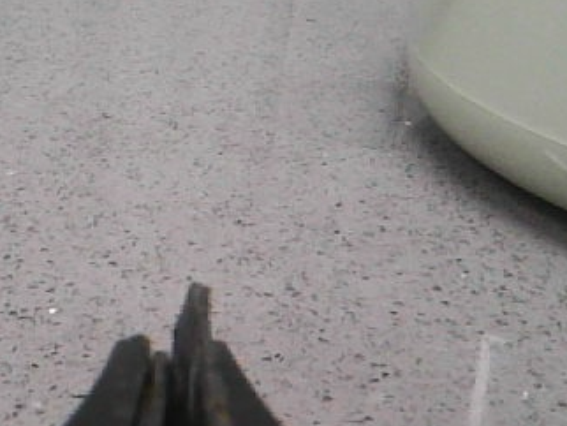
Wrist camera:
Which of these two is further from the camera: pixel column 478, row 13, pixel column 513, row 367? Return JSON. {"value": "pixel column 478, row 13"}
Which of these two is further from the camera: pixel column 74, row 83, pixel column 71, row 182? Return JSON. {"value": "pixel column 74, row 83"}
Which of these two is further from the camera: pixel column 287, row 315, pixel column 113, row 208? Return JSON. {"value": "pixel column 113, row 208"}
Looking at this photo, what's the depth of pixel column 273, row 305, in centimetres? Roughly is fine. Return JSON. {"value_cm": 26}
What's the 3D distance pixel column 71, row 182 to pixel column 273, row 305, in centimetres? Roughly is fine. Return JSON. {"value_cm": 10}
